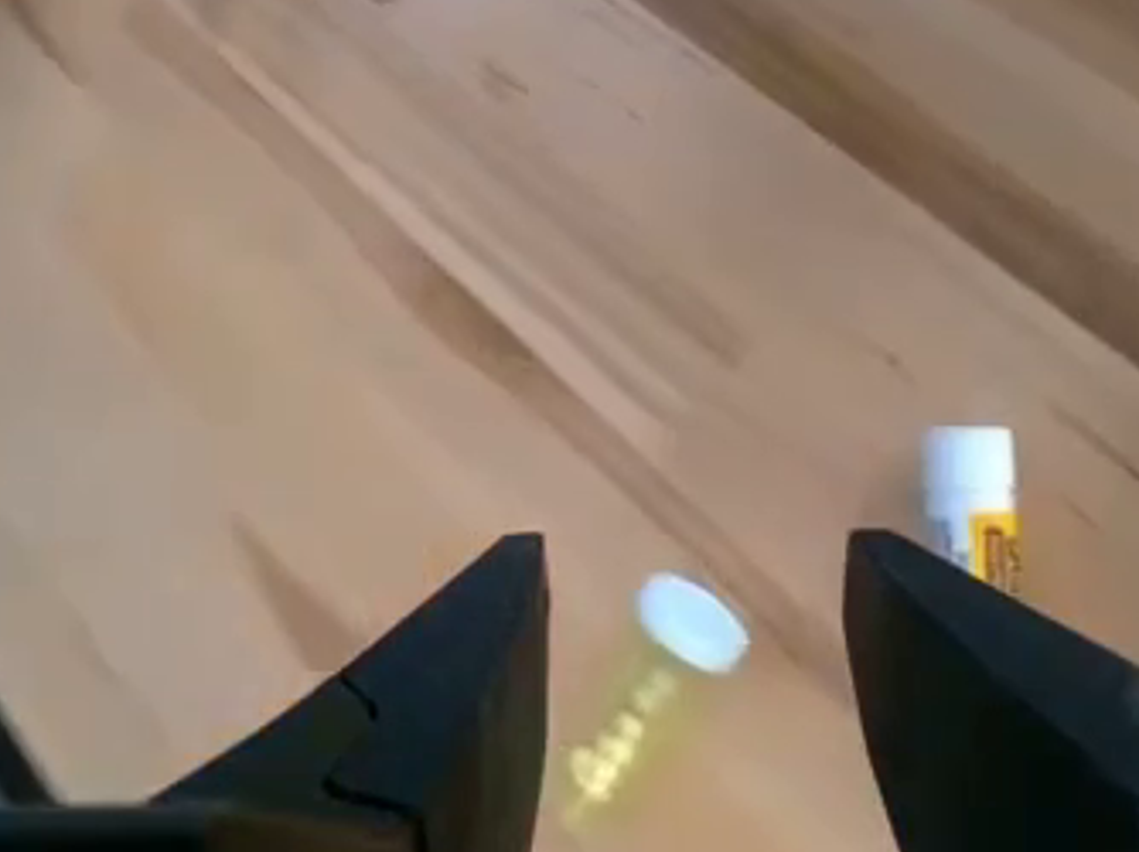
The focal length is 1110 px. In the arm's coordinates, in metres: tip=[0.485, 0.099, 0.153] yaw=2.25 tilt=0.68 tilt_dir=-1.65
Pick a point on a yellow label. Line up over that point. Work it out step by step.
Yellow label: pixel (990, 523)
Going straight down, the gripper lands at: (998, 528)
Offset right in the picture ≈ -0.002 m
Offset up in the picture ≈ 0.001 m
Picture right, in the arm's axes = (cos(yaw), sin(yaw)) = (cos(2.25), sin(2.25)) = (-0.628, 0.778)
Picture up, in the arm's axes = (-sin(yaw), cos(yaw)) = (-0.778, -0.628)
Move = offset right · picture right + offset up · picture up = -0.002 · (-0.628, 0.778) + 0.001 · (-0.778, -0.628) = (0.000, -0.002) m
New position = tip + move = (0.485, 0.099) + (0.000, -0.002) = (0.485, 0.097) m
Length of the move = √(0.000² + (-0.002)²) = 0.002 m
Lined up before the move (within 0.02 m)? 0.002 < 0.02, so yes
